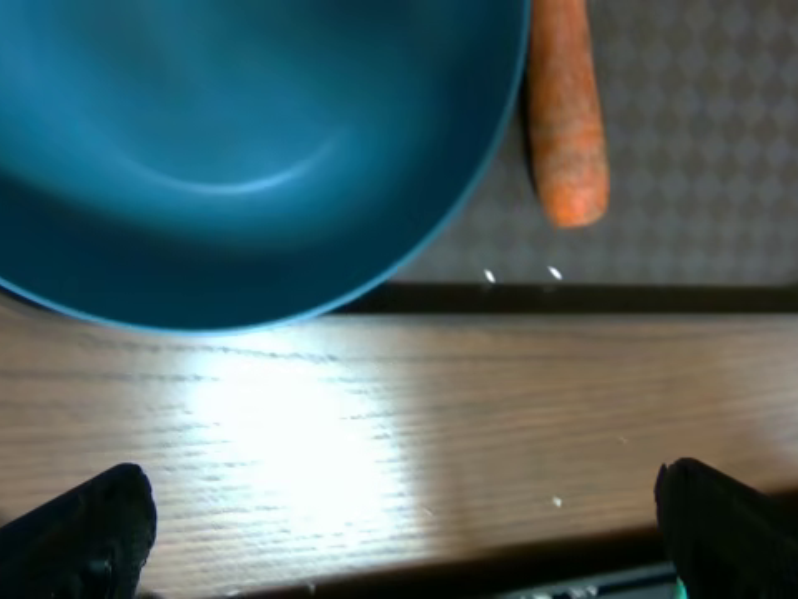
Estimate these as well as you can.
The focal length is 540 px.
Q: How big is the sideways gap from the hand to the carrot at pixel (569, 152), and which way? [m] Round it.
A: Around 0.06 metres right.
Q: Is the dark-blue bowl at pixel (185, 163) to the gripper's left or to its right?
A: It's left for the dark-blue bowl at pixel (185, 163).
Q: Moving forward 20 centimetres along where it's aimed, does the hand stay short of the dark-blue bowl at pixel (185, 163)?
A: Nope
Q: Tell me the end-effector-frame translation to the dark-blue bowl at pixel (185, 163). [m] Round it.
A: It's 0.08 metres left, 0.03 metres up and 0.13 metres forward in the gripper's frame.
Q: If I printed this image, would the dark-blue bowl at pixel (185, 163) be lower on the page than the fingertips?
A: Nope.
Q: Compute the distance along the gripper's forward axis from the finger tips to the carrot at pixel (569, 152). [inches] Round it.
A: Around 5 inches to go.
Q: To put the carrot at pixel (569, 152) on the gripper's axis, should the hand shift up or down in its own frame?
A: For pointing at the carrot at pixel (569, 152), the required vertical shift in the gripper's own frame is up.
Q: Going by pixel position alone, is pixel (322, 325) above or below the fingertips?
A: In the shot, pixel (322, 325) is above the fingertips.
